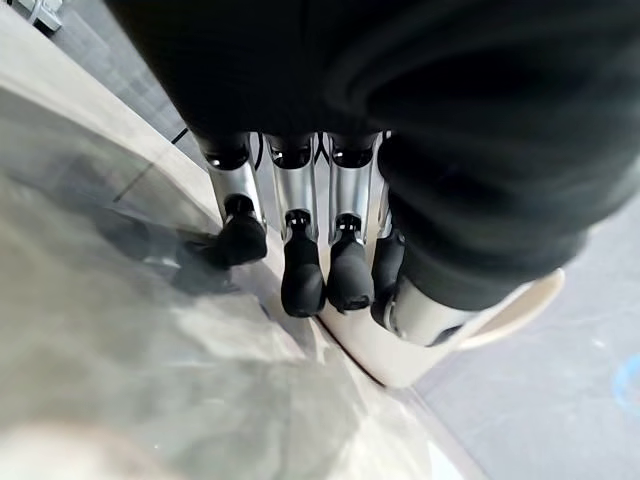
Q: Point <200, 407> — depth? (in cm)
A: Looks like 6.8 cm.
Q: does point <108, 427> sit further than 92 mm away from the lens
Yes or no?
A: no
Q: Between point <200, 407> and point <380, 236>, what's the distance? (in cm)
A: Close to 9.6 cm.
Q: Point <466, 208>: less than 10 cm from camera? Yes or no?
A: yes
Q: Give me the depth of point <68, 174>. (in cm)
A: Depth: 9.6 cm.
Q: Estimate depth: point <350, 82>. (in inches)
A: About 2.3 in from the camera.
